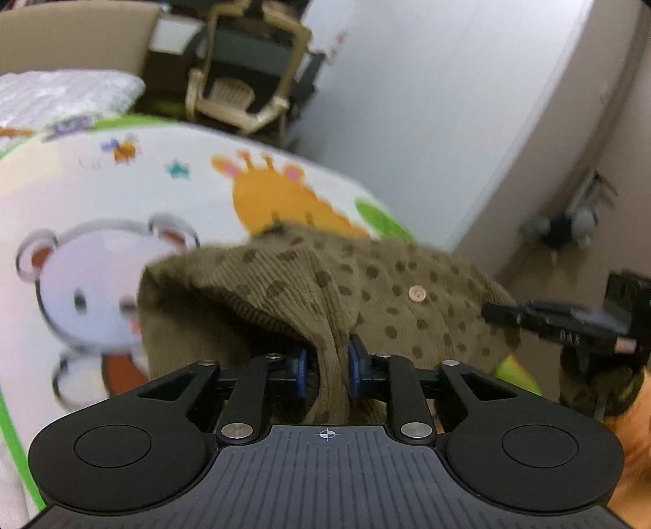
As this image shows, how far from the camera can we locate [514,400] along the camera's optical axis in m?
0.064

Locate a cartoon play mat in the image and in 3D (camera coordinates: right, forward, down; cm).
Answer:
(122, 191), at (-24.8, 30.4, -9.5)

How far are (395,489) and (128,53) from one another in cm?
149.2

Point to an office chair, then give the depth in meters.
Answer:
[248,86], 1.090 meters

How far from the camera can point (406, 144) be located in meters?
1.043

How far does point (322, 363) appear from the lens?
122 mm

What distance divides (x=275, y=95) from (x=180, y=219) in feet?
3.356

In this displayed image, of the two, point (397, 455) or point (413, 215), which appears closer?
point (397, 455)

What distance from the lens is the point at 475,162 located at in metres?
0.809

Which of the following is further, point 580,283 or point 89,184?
point 580,283

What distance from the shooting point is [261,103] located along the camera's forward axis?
3.687ft

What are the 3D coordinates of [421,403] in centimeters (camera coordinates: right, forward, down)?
(2.5, 7.2, 3.5)

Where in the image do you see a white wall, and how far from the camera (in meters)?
(448,102), 0.864 meters

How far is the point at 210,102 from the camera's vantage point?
108.9 cm

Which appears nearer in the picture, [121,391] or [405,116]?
[121,391]

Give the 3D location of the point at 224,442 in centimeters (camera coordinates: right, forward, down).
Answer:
(-2.2, 5.6, 3.7)

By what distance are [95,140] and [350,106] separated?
1221 mm

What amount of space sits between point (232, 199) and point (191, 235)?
0.102 metres

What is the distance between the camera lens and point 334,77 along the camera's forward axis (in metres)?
1.399

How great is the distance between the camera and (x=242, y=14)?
885 mm

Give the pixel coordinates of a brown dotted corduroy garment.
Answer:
[366,293]

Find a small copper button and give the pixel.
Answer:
[416,293]
